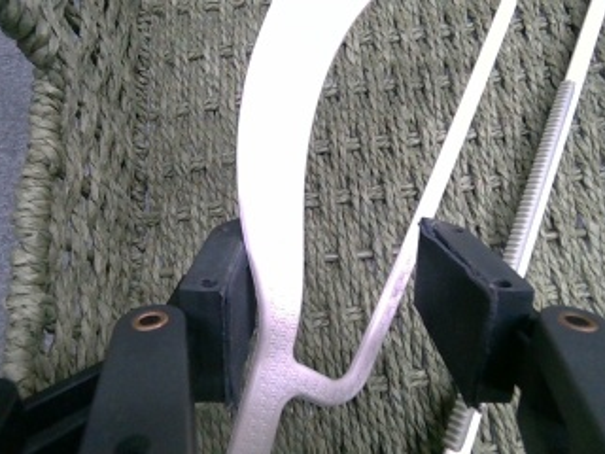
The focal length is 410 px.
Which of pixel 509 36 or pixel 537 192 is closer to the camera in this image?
pixel 537 192

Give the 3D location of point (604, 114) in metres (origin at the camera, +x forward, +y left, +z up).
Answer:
(0.183, -0.134, 0.050)

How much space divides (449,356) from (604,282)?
0.383 feet

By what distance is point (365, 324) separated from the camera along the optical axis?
156mm

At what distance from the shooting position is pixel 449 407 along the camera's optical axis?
0.490ft

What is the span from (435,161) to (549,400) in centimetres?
12.3

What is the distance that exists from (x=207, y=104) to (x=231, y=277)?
122 millimetres

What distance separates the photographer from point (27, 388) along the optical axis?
0.08 metres

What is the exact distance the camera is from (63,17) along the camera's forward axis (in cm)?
10.6

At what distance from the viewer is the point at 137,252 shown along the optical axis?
15.9 cm

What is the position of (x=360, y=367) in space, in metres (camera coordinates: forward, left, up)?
(0.147, -0.021, -0.050)

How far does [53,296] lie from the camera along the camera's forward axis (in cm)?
9.6

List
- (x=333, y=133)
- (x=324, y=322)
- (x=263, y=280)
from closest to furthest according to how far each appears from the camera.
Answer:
1. (x=263, y=280)
2. (x=324, y=322)
3. (x=333, y=133)

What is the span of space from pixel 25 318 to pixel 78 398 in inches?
1.26

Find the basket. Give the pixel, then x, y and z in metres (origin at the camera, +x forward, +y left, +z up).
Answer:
(180, 139), at (0.172, 0.052, 0.037)

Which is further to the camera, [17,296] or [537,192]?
[537,192]

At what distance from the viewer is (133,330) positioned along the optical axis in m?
0.07

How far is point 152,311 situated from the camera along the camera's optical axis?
0.233 feet
